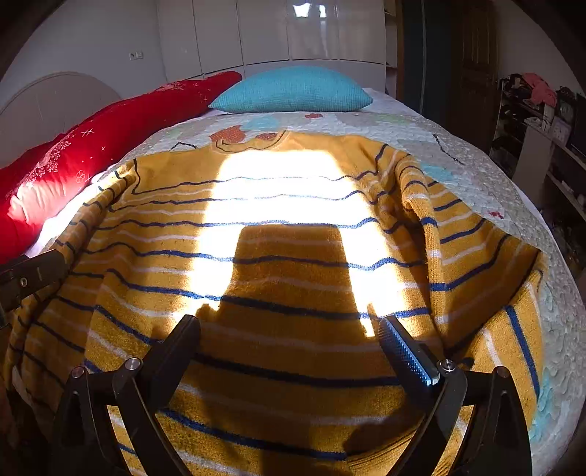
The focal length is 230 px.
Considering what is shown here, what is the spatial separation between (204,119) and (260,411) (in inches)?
27.70

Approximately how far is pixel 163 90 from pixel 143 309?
2.779ft

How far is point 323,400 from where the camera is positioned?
3.76 inches

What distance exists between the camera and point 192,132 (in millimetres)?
474

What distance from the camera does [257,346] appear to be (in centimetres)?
11.6

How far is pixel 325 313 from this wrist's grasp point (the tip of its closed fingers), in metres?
0.021

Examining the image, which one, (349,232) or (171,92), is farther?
(171,92)

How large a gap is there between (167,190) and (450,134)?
59.5 centimetres

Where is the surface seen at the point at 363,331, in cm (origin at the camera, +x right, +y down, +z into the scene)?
(4.3, 4.6, 12.1)

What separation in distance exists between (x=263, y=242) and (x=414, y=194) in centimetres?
12.0

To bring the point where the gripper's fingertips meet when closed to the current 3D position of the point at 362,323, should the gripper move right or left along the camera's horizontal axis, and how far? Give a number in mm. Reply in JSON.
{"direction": "right", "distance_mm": 42}

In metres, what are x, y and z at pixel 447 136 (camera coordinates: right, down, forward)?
(0.343, -0.252, 0.351)

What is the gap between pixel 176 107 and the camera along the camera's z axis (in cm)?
60.5

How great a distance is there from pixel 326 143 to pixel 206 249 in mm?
236

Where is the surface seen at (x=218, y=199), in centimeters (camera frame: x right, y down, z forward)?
(-7.8, -5.8, 23.5)

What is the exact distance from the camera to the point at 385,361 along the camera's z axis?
0.106 metres

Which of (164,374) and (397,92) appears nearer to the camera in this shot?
(164,374)

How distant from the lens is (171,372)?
7.2 cm

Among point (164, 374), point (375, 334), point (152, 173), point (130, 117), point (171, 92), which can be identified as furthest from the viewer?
point (171, 92)

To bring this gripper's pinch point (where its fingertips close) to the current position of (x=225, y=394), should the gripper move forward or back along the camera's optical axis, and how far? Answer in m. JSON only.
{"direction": "back", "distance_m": 0.031}

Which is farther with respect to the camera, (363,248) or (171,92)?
(171,92)

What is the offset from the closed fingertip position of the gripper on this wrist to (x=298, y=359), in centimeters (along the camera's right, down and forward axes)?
(0.4, 2.1, -1.8)

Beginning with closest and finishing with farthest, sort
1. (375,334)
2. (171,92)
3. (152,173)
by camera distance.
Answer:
1. (375,334)
2. (152,173)
3. (171,92)

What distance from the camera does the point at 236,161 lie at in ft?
0.977

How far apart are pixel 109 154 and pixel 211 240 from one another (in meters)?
0.559

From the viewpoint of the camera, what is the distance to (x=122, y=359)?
0.318 ft

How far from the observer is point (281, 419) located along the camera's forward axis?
0.294ft
